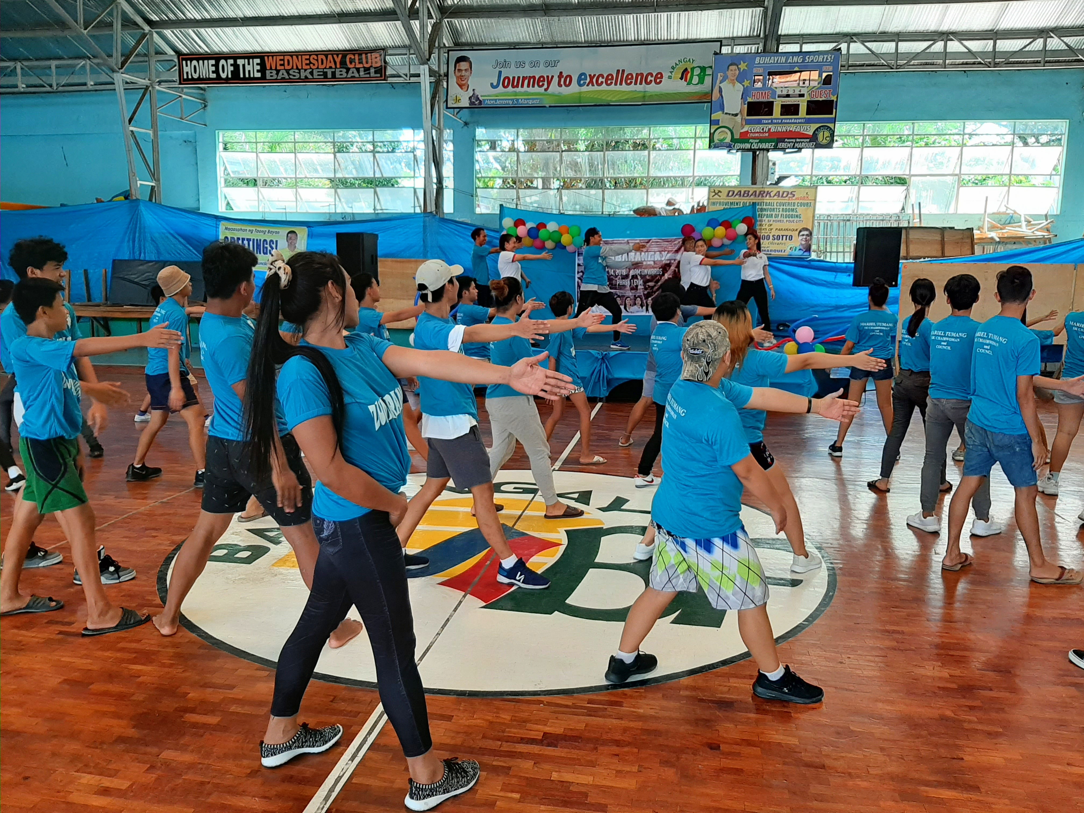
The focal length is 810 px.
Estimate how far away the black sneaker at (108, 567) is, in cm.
396.6
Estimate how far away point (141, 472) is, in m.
6.094
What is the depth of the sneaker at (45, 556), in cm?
416.3
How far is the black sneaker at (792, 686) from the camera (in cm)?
294.9
